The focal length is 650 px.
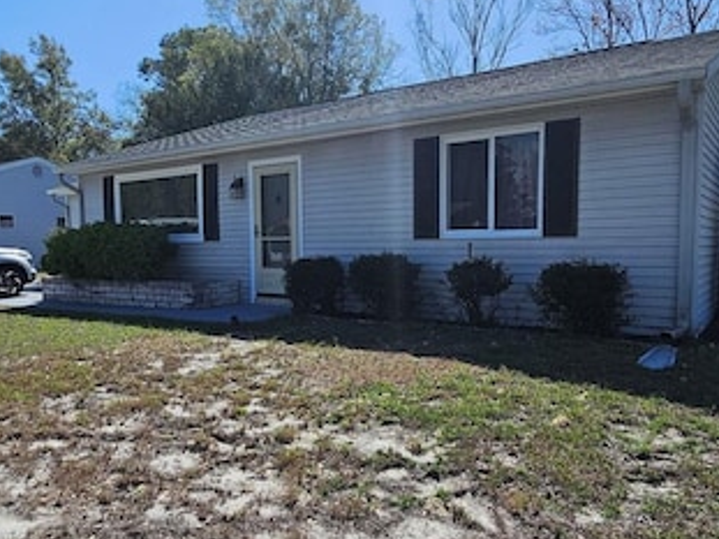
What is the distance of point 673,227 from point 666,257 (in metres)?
0.33

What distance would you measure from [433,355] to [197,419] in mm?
2619

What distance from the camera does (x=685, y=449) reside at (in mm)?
3855

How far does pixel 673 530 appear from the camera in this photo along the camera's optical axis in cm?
286

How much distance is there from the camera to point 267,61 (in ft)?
88.0

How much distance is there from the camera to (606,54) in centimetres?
971

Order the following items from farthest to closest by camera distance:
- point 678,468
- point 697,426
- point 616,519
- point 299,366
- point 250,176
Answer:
point 250,176, point 299,366, point 697,426, point 678,468, point 616,519

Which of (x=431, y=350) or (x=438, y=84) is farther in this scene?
(x=438, y=84)

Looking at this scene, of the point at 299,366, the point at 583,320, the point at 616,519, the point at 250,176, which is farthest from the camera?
the point at 250,176

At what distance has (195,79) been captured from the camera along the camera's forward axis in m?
27.6

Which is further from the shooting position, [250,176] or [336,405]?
[250,176]

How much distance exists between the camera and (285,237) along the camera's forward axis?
1026cm

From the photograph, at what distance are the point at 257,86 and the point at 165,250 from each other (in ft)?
56.7

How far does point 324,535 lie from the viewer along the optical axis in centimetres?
286

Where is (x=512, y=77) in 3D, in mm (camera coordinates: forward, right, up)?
(9506, 2151, 2737)

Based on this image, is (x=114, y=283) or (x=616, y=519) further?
(x=114, y=283)

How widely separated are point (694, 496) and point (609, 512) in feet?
1.72

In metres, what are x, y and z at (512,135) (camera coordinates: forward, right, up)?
(8.00, 1.82, 1.61)

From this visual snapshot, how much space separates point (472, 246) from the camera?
830 centimetres

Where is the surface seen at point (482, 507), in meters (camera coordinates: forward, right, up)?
(3.10, 0.58, -1.14)

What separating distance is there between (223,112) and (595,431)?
25.4 metres

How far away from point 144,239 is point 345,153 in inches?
157

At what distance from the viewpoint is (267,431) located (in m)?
4.23
